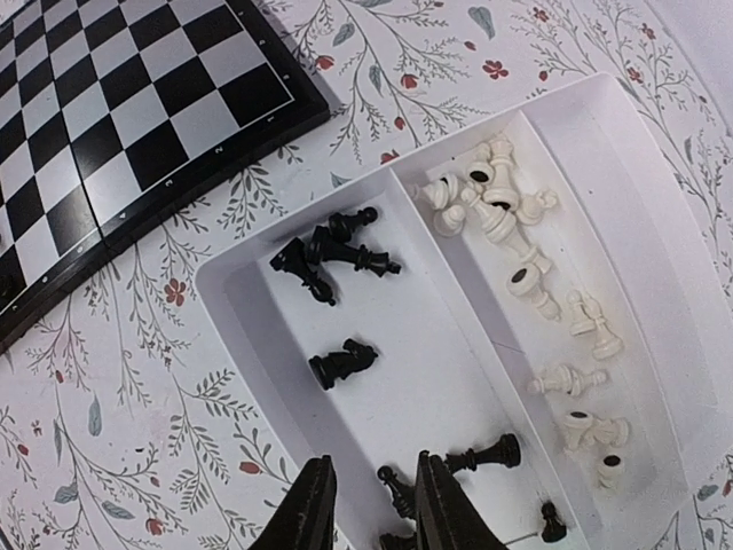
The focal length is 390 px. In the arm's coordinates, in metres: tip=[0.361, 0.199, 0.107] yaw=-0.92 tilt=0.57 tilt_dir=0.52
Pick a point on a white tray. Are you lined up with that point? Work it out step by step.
White tray: at (462, 348)
Spot straight below the gripper: (357, 401)
Error right in the picture: about 0.054 m
Error up in the picture: about 0.024 m
Picture right, in the arm's axes = (cos(yaw), sin(yaw)) = (cos(-0.92), sin(-0.92)) = (0.606, -0.796)
Picture up, in the arm's axes = (-sin(yaw), cos(yaw)) = (0.796, 0.606)
Move = error right * picture right + error up * picture up = 0.054 * (0.606, -0.796) + 0.024 * (0.796, 0.606) = (0.052, -0.028) m
New position = tip + move = (0.361, 0.199) + (0.052, -0.028) = (0.413, 0.171) m
Length of the move = sqrt(0.052^2 + (-0.028)^2) = 0.059 m
Lined up (within 0.02 m)? 0.059 >= 0.02, so no
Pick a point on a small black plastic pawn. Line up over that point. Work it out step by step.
Small black plastic pawn: at (341, 226)
Spot straight below the gripper: (357, 401)
Error right in the picture: about -0.007 m
Error up in the picture: about 0.087 m
Picture right, in the arm's axes = (cos(yaw), sin(yaw)) = (cos(-0.92), sin(-0.92)) = (0.606, -0.796)
Picture up, in the arm's axes = (-sin(yaw), cos(yaw)) = (0.796, 0.606)
Move = error right * picture right + error up * picture up = -0.007 * (0.606, -0.796) + 0.087 * (0.796, 0.606) = (0.065, 0.058) m
New position = tip + move = (0.361, 0.199) + (0.065, 0.058) = (0.426, 0.257) m
Length of the move = sqrt(0.065^2 + 0.058^2) = 0.087 m
Already lined up (within 0.02 m)? 0.087 >= 0.02, so no
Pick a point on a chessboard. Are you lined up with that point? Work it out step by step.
Chessboard: at (139, 102)
Spot straight below the gripper: (357, 401)
Error right in the picture: about -0.125 m
Error up in the picture: about 0.166 m
Picture right, in the arm's axes = (cos(yaw), sin(yaw)) = (cos(-0.92), sin(-0.92)) = (0.606, -0.796)
Picture up, in the arm's axes = (-sin(yaw), cos(yaw)) = (0.796, 0.606)
Move = error right * picture right + error up * picture up = -0.125 * (0.606, -0.796) + 0.166 * (0.796, 0.606) = (0.056, 0.200) m
New position = tip + move = (0.361, 0.199) + (0.056, 0.200) = (0.417, 0.399) m
Length of the move = sqrt(0.056^2 + 0.200^2) = 0.208 m
Lined up (within 0.02 m)? 0.208 >= 0.02, so no
